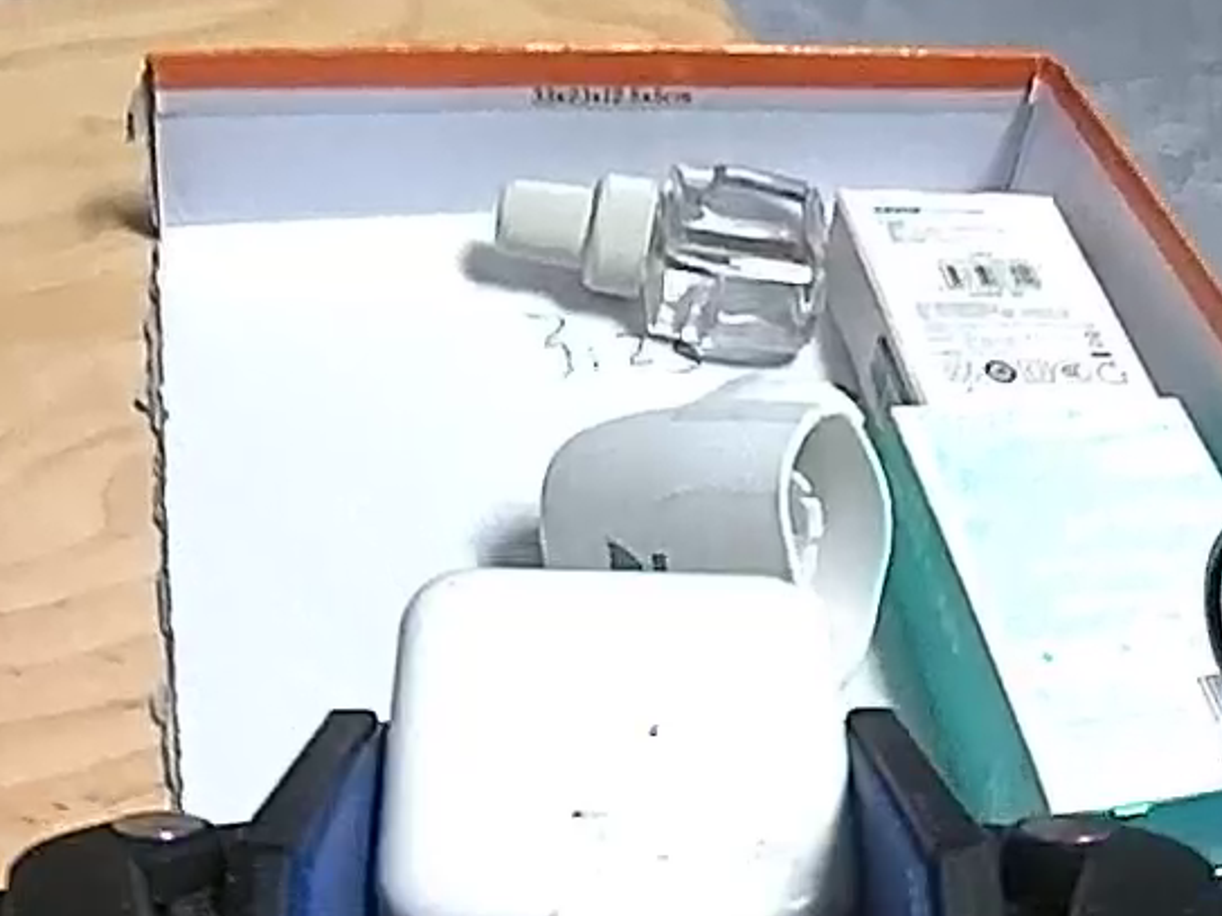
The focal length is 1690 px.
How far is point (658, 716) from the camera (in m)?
0.14
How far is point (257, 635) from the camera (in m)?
0.32
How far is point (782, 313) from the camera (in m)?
0.39
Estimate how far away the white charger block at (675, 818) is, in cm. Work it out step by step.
Real span ~ 3.8 cm
Opposite edges: (383, 818), (842, 818)
Span in the image = 842 - 383 = 459 px
Distance from the camera = focal length * real span / span in the image = 1690 * 3.8 / 459 = 14.0 cm
